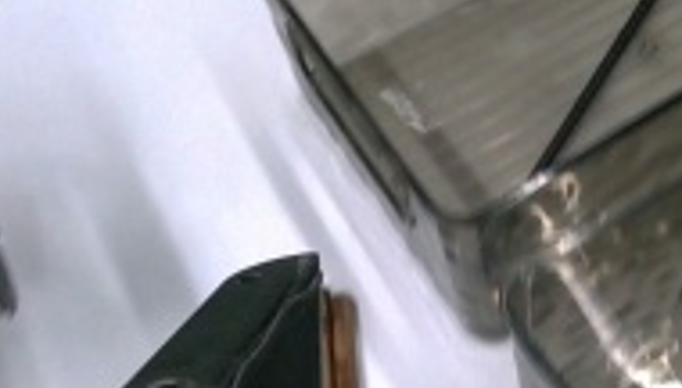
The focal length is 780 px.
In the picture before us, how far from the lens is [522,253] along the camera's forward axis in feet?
0.692

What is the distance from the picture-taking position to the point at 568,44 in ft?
1.061

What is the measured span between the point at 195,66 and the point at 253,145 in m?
0.059

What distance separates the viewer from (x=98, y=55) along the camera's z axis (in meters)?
0.392

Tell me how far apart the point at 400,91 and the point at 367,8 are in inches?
1.45

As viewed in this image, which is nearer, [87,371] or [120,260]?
[87,371]

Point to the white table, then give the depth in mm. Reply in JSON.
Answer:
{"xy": [84, 141], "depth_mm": 360}

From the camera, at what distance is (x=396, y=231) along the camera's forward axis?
11.49 inches

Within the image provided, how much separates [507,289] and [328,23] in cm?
18.4

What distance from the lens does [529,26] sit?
334 mm

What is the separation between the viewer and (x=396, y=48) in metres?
0.346

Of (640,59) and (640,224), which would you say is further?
(640,59)

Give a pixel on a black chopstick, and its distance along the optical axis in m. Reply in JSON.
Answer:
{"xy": [629, 30], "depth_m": 0.319}

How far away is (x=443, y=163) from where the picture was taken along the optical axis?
304mm

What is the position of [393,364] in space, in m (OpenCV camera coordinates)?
(0.018, 0.057, 0.260)

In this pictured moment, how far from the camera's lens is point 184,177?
33.4 cm

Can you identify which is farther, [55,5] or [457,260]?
[55,5]

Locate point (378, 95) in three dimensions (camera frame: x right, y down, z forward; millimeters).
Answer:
(17, -41, 334)
